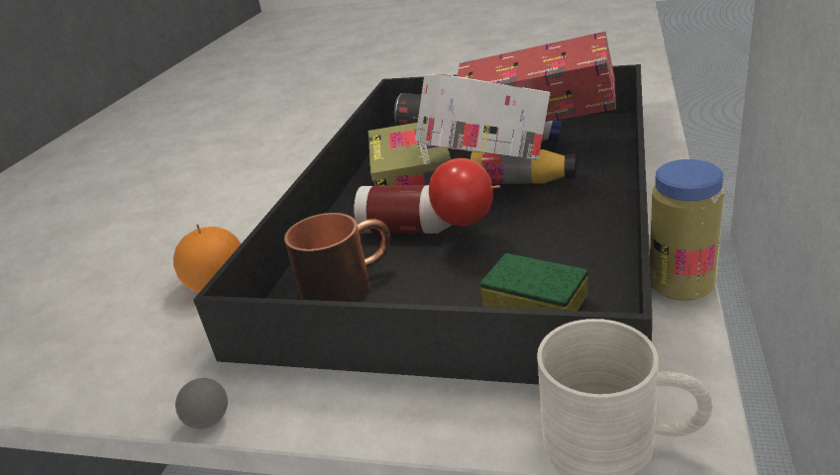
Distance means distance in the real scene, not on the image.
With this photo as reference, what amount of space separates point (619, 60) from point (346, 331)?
34.81 inches

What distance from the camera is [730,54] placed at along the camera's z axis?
357.8 cm

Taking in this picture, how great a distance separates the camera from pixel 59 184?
1125mm

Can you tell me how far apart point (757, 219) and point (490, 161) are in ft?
3.919

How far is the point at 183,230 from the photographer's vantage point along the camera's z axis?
0.922 meters

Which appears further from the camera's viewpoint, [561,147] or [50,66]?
[50,66]

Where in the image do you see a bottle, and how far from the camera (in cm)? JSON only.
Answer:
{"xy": [398, 209], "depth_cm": 78.9}

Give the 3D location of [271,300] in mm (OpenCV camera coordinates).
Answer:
(-132, 56, 613)

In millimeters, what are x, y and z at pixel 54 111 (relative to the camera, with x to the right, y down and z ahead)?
(-706, -244, 1331)

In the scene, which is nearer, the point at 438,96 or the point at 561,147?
the point at 438,96

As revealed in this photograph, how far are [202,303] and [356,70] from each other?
2.986 ft

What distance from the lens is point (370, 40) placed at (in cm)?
164.0

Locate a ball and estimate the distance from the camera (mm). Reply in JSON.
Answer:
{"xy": [201, 403], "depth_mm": 569}

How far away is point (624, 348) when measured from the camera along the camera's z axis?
0.515 metres

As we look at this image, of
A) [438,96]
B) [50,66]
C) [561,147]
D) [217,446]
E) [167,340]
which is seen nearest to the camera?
[217,446]

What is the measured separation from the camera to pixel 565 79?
836 millimetres

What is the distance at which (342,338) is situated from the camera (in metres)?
0.611

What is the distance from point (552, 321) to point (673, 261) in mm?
158

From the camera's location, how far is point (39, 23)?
1293mm
